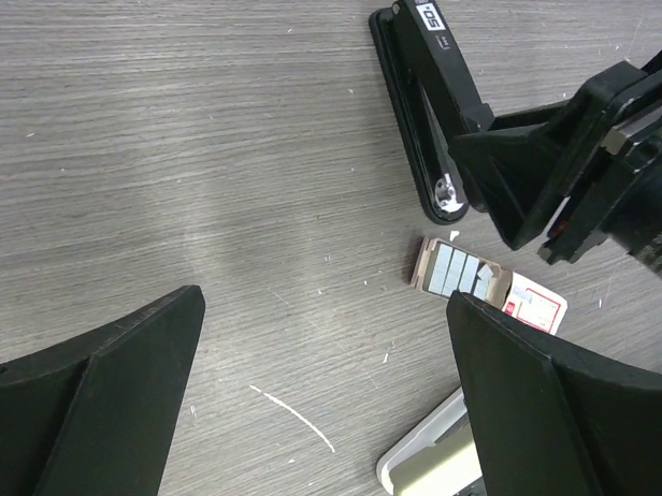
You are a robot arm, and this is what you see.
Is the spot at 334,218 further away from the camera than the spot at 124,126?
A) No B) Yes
B
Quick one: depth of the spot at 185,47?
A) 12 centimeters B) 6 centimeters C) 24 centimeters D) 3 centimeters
C
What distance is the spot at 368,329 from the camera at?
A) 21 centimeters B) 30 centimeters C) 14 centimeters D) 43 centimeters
B
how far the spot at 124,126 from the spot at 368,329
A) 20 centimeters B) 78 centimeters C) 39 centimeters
A
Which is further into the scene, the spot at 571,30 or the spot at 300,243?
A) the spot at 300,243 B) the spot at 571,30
B
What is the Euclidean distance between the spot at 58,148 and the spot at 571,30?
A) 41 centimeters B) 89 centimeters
A
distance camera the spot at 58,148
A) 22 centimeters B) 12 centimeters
A
